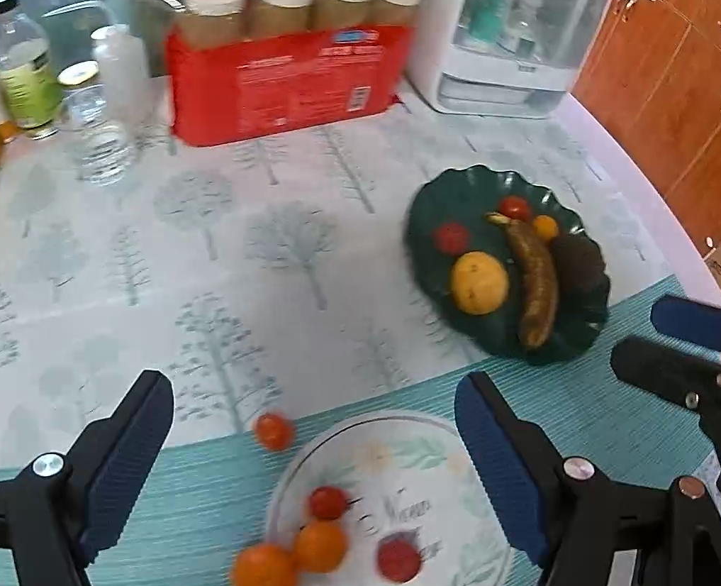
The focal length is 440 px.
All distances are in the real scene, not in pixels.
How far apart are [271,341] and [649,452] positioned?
40.6 cm

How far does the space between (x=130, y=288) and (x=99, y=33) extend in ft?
1.02

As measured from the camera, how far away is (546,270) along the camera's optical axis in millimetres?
401

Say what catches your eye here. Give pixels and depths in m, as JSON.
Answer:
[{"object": "green fruit plate", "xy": [425, 237], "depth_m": 0.421}]

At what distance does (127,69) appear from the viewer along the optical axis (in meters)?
0.39

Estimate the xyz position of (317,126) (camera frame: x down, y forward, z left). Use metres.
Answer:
(-0.204, 0.506, 0.050)

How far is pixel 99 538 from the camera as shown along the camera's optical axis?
0.06m

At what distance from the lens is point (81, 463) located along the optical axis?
0.228 ft

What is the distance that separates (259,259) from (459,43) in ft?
1.17

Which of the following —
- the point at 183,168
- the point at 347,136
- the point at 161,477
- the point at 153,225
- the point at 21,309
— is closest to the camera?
the point at 161,477

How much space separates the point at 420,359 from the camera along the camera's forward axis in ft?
1.24

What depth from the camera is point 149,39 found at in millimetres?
464

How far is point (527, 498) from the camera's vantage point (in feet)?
0.25

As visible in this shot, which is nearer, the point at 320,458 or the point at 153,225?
the point at 320,458

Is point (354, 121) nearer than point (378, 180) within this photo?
No

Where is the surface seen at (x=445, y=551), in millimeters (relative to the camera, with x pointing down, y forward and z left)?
(203, 296, -72)

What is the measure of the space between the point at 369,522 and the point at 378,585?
0.05 m

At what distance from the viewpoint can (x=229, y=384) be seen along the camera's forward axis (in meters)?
0.33
